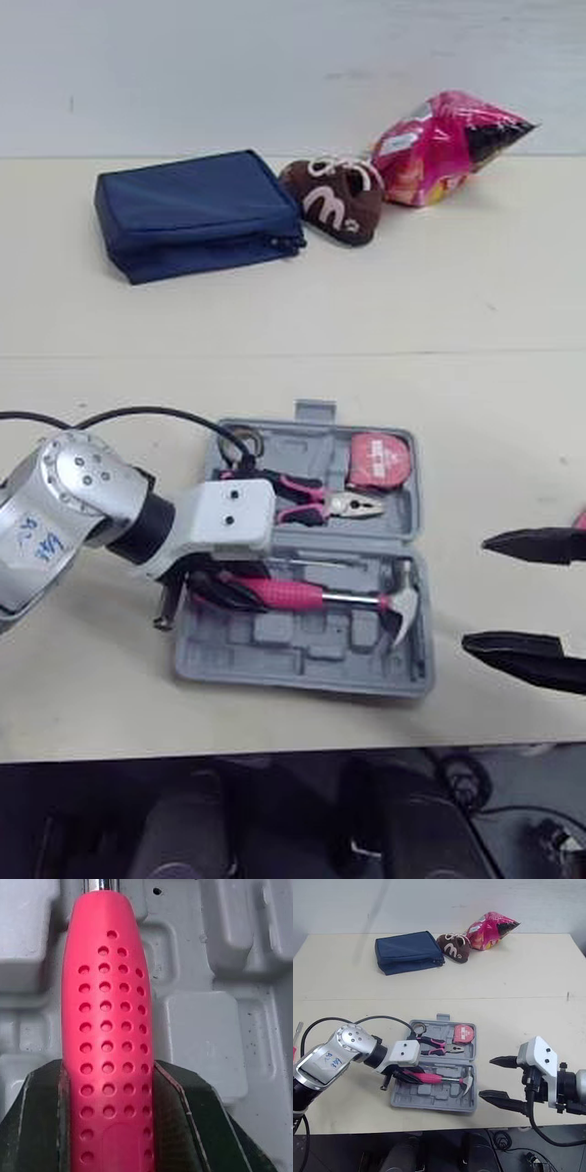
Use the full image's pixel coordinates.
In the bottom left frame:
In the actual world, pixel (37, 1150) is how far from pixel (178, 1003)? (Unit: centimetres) approximately 6.0 centimetres
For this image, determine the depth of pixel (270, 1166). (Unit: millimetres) approximately 64 millimetres
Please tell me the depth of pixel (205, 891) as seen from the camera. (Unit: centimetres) approximately 13.5 centimetres
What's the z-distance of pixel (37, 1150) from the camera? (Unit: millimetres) approximately 61 millimetres
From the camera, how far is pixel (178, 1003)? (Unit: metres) approximately 0.109 metres
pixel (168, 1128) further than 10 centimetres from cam no
